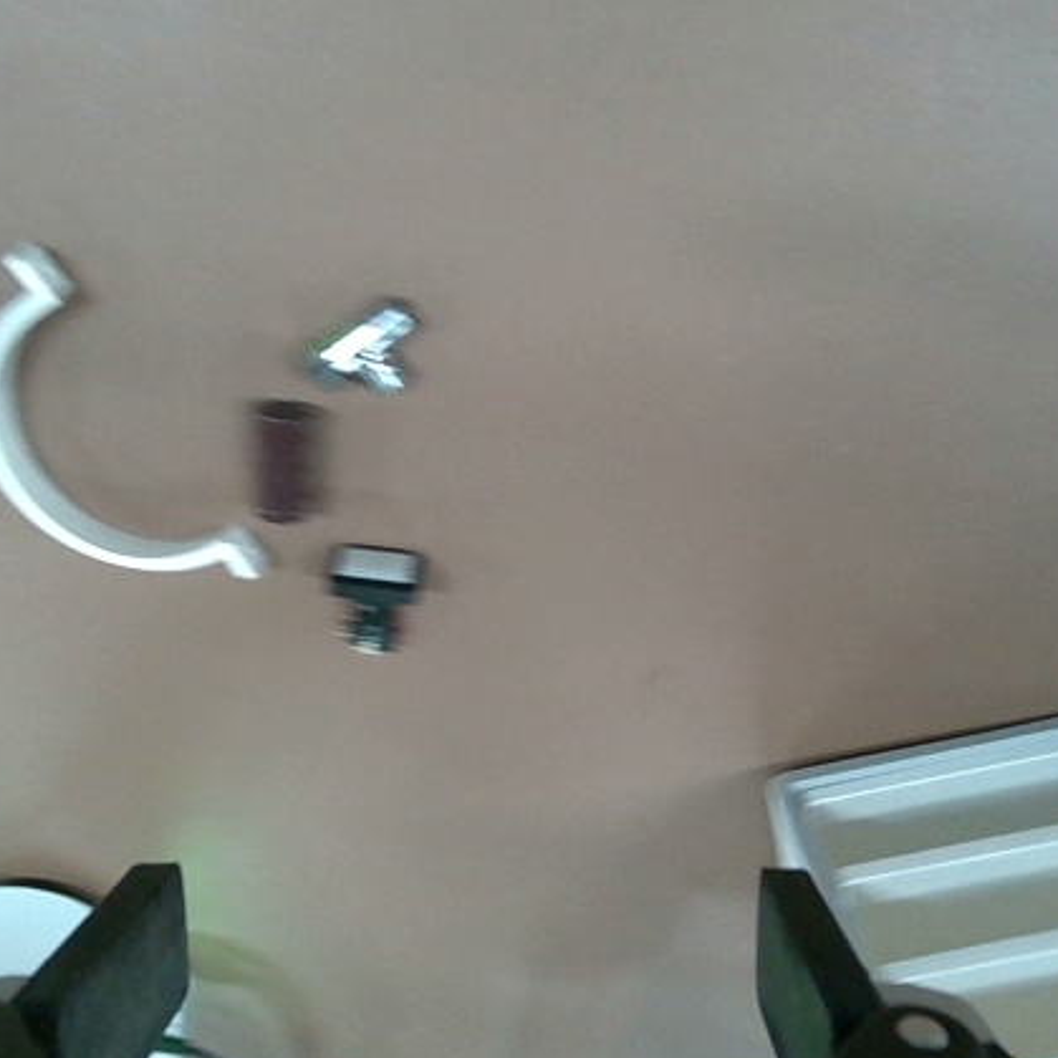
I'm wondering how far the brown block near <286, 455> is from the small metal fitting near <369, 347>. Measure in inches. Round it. 3in.
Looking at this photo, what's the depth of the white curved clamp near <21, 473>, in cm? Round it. 52cm.
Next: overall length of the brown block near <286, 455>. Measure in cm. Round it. 7cm.
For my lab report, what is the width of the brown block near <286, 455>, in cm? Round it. 4cm.
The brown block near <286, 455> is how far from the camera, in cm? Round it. 51cm.
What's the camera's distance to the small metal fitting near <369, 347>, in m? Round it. 0.49m.
